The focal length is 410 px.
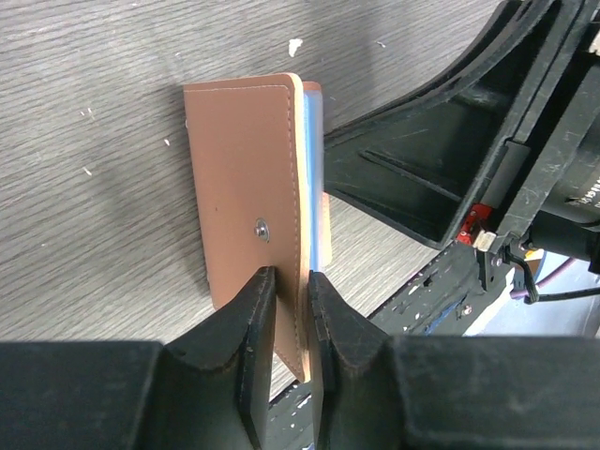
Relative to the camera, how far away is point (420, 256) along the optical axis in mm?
324

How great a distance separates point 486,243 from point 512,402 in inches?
5.78

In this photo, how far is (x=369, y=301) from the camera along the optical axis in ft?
0.973

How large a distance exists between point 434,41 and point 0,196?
0.264m

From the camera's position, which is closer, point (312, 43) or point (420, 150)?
point (420, 150)

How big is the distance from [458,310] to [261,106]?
1.065 ft

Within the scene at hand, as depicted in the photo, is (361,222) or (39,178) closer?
(39,178)

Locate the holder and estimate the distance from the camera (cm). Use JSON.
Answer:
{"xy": [246, 187], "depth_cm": 14.6}

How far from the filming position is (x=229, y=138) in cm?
14.8

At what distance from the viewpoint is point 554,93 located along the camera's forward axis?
147 millimetres

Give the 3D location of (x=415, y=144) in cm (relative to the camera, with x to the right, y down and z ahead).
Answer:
(4.8, -3.3, 16.9)

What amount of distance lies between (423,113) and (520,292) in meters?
0.375

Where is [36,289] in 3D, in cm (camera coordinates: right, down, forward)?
(-10.4, 2.5, 15.8)

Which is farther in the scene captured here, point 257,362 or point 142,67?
point 142,67

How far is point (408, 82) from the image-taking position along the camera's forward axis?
26.7 cm

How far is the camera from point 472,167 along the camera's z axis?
0.162 m

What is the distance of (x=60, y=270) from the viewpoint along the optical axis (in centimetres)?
16.2

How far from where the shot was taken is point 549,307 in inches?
21.60
